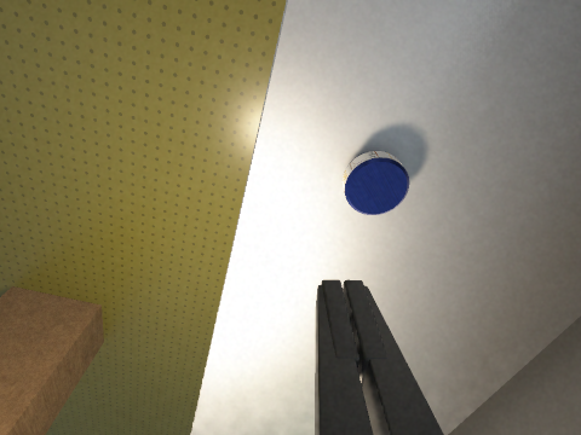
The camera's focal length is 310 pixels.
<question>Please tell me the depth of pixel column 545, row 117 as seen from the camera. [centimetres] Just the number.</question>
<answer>40</answer>
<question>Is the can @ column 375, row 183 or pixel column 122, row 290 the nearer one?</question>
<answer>can @ column 375, row 183</answer>
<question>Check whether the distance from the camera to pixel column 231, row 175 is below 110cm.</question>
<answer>no</answer>
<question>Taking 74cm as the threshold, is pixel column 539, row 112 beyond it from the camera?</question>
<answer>no</answer>
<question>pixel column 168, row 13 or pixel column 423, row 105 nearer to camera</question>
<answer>pixel column 423, row 105</answer>
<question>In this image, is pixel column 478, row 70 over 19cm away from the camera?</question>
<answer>yes</answer>
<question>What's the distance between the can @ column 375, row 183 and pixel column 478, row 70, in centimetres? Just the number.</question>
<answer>17</answer>
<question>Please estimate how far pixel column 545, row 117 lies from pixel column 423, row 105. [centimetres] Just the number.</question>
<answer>15</answer>
